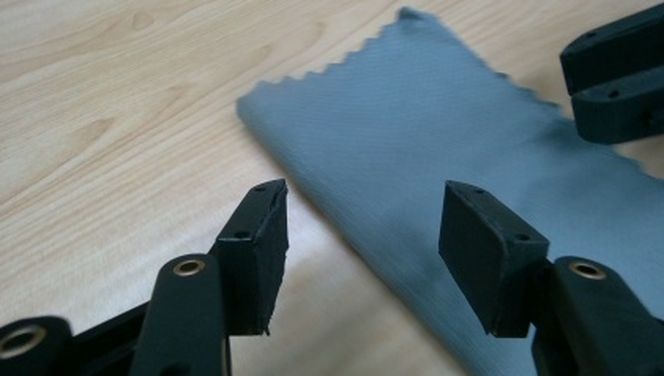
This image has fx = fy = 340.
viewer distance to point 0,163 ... 14.1 cm
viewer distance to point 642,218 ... 13.4 cm
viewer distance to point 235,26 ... 18.6 cm
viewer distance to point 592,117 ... 11.6 cm
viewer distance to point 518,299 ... 6.6 cm
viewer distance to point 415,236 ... 11.2 cm
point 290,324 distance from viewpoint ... 11.5 cm
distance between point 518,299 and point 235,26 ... 18.5 cm
